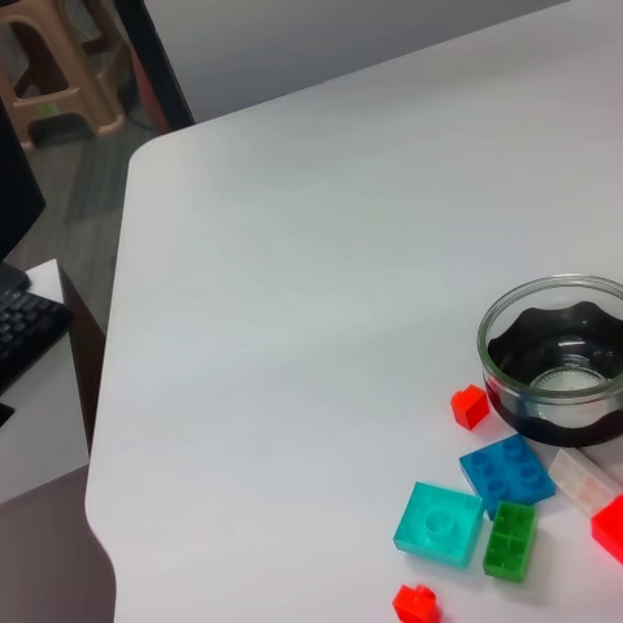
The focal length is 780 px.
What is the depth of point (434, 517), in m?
0.35
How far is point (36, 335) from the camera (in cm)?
85.6
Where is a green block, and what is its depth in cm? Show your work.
Pixel: (513, 532)
Endpoints: (502, 577), (518, 504)
Apparent span = √((518 - 502)² + (577 - 504)²) = 75 px
Actual span ≈ 3.3 cm
Distance = focal length × actual span / apparent span = 780 × 3.3 / 75 = 34.3 cm
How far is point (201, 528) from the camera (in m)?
0.40
